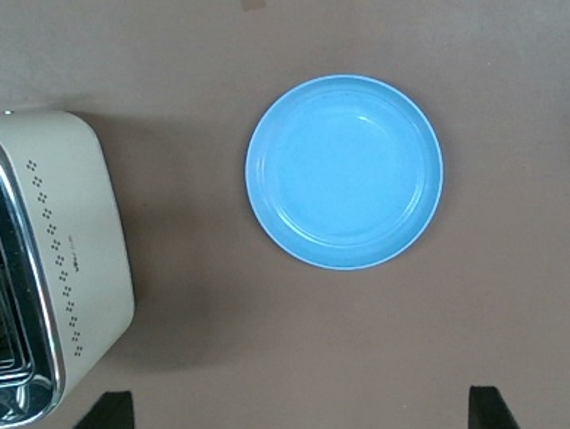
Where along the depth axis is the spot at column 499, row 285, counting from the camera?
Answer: About 60.1cm.
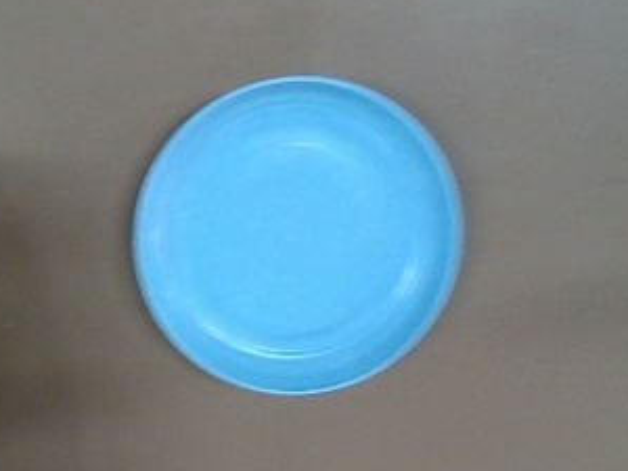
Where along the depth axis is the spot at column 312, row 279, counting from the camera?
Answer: About 52.6cm.
